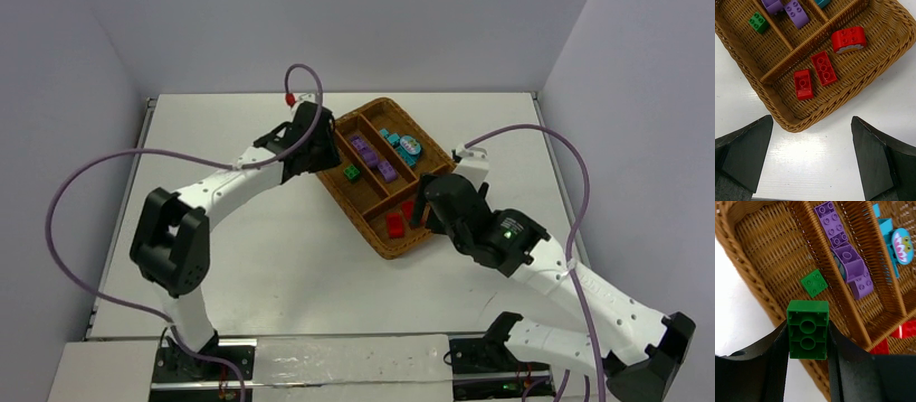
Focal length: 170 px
Operator: Give me the depth of the red bricks at x=824, y=68.
Robot: 32.8 cm.
Operator: Which object has the greater depth, the point at x=769, y=40 or the point at x=824, y=30?
Robot: The point at x=769, y=40.
Operator: Please identify which of the point at x=724, y=68 and the point at x=783, y=41 is nearest the camera.
Robot: The point at x=783, y=41.
Operator: Give me the depth of the point at x=890, y=155.
Robot: 6.9 cm.
